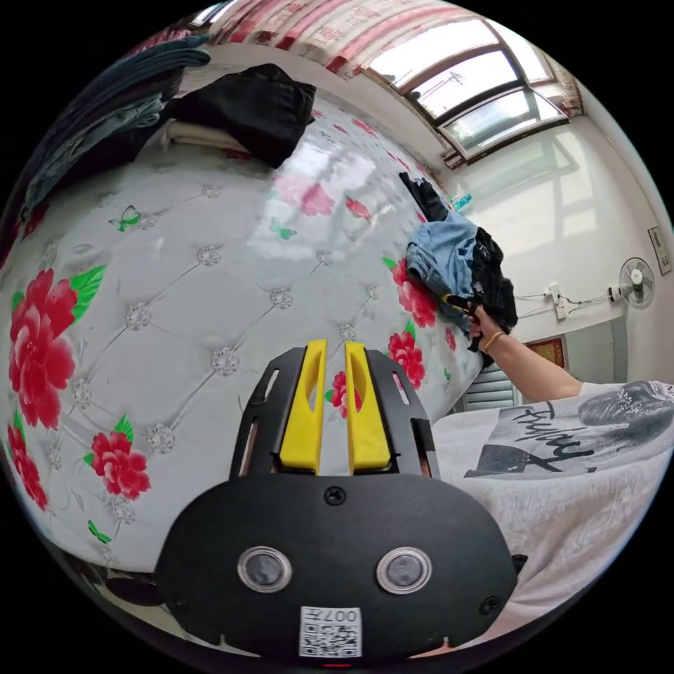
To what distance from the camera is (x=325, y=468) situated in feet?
0.772

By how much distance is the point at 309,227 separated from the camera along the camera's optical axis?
34.0 cm

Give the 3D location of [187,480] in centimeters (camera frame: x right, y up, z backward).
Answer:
(-17.2, -15.6, -14.9)

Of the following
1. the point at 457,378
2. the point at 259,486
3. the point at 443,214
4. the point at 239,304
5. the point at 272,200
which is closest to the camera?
the point at 259,486

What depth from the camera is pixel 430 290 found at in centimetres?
57.5

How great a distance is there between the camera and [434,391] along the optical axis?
1.524 ft

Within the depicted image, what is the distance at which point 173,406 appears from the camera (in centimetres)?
16.7

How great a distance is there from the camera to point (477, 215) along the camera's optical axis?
1.594 m

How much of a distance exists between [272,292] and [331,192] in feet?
1.120

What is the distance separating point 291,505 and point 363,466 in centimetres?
2.8

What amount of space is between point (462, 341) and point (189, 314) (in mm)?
789

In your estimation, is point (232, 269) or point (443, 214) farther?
point (443, 214)

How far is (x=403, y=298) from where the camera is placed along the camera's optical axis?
18.23 inches

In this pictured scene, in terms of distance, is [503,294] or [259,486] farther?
[503,294]

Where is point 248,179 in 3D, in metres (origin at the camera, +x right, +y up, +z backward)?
(-0.176, 0.315, -0.276)

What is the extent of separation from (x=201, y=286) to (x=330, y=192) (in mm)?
392

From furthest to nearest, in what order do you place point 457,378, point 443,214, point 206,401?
point 443,214 > point 457,378 > point 206,401

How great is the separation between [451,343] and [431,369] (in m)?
0.187

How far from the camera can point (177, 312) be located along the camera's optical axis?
0.189 meters

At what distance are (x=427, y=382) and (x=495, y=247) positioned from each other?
3.168 feet

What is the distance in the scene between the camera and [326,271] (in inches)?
13.39

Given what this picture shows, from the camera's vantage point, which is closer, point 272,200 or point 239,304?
point 239,304

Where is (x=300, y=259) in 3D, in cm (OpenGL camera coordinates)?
(-6.7, 14.2, -31.2)
